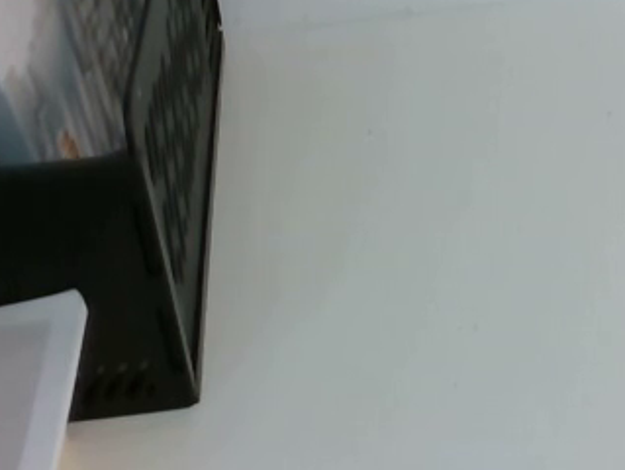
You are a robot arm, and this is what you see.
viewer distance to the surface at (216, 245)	0.440 m.
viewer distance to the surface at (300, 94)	0.526 m.
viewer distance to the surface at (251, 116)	0.513 m.
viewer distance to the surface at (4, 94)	0.355 m.
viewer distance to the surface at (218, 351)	0.392 m.
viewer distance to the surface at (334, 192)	0.462 m.
